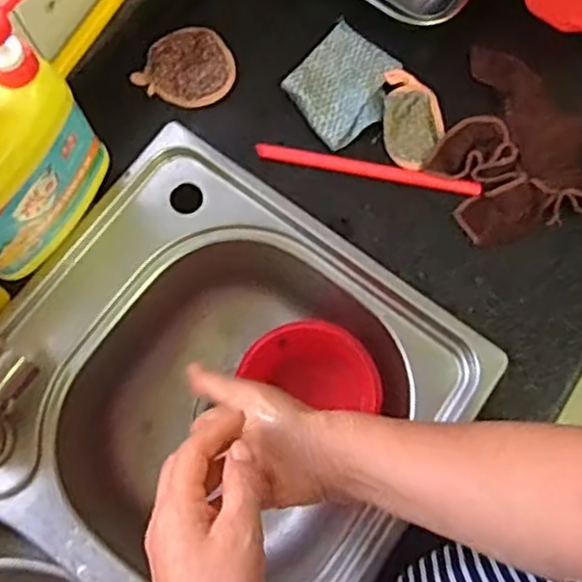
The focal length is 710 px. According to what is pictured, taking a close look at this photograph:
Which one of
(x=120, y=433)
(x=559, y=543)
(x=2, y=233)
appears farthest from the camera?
(x=120, y=433)

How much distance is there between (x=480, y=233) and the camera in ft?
2.16

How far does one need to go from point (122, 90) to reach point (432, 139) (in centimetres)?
30.4

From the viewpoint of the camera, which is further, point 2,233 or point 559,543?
point 2,233

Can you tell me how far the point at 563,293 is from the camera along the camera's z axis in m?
0.65

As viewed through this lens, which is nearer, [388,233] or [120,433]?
[388,233]

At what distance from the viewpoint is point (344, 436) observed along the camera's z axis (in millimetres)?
500

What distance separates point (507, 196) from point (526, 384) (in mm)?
169

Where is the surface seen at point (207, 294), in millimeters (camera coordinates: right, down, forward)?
(-92, -1, 800)

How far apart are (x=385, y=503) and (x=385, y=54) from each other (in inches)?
16.60

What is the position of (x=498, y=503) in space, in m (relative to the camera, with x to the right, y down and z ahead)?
(0.120, 0.119, 0.435)

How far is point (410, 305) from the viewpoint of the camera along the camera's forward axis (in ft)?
2.14

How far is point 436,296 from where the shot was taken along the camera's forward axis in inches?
25.72

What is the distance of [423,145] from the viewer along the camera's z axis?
0.67 metres

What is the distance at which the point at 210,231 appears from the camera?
0.67 m

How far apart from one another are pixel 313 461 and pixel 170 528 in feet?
0.40

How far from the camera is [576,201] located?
0.65 m

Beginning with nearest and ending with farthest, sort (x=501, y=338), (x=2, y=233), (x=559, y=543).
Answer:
1. (x=559, y=543)
2. (x=2, y=233)
3. (x=501, y=338)

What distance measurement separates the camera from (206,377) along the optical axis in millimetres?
557

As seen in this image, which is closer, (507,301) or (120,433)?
(507,301)

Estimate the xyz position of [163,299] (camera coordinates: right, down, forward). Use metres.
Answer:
(-0.139, 0.004, 0.789)

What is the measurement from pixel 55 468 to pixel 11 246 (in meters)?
0.20

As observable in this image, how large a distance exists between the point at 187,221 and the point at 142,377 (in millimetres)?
195
